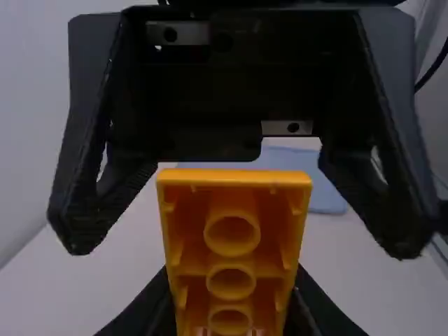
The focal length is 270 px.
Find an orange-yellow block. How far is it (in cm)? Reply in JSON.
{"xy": [234, 223], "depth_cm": 7.0}
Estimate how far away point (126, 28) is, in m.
0.09
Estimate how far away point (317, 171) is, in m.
0.68
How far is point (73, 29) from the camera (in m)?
0.09
